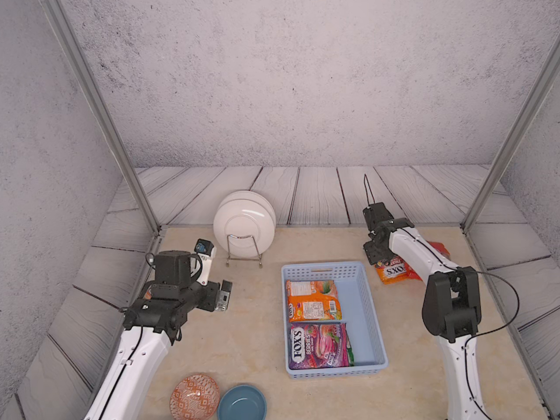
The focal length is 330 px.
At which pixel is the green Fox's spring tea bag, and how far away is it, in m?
(349, 352), 0.882 m
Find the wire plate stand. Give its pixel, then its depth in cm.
(259, 260), 110.4 cm
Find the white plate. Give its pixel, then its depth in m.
(244, 222), 1.032 m
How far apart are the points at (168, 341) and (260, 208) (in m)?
0.579
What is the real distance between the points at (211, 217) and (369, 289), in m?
0.537
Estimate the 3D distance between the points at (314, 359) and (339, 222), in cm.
58.5
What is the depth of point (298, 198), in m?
1.172
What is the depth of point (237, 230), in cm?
104.6
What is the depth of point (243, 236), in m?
1.027
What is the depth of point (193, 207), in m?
1.206
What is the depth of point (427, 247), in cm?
70.4
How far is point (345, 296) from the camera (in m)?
1.038
